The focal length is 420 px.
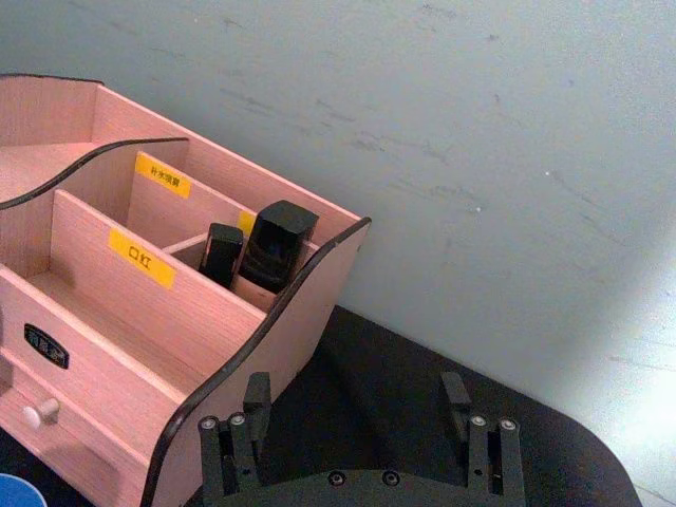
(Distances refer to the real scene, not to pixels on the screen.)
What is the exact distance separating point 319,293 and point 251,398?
125 millimetres

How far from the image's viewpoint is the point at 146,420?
0.184 m

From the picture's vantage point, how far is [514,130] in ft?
1.136

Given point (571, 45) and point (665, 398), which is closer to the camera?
point (571, 45)

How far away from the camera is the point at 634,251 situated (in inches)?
13.95

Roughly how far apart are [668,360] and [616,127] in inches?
8.75

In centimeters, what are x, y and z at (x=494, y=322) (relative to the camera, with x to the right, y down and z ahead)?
(15.8, 6.8, 41.2)

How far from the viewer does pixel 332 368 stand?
0.355 m

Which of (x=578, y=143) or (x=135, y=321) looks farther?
(x=578, y=143)

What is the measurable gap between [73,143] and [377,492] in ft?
1.296

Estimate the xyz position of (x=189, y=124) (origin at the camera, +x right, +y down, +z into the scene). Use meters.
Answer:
(-0.151, -0.135, 0.429)

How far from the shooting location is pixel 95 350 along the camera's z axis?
184 mm

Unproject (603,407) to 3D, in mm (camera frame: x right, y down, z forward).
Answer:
(268, 154, 412)

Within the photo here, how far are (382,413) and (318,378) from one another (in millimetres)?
58

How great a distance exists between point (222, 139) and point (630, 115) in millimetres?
360

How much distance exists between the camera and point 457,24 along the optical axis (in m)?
0.331

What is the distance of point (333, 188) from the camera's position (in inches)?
16.10

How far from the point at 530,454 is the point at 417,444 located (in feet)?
0.370

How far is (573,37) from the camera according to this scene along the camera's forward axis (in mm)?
313

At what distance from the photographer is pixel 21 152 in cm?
32.0

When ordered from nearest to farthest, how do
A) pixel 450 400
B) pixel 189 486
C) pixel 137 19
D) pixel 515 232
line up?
pixel 450 400 → pixel 189 486 → pixel 515 232 → pixel 137 19

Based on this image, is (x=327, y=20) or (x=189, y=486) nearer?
(x=189, y=486)

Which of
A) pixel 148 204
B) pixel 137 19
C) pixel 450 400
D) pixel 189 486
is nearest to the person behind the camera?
pixel 450 400
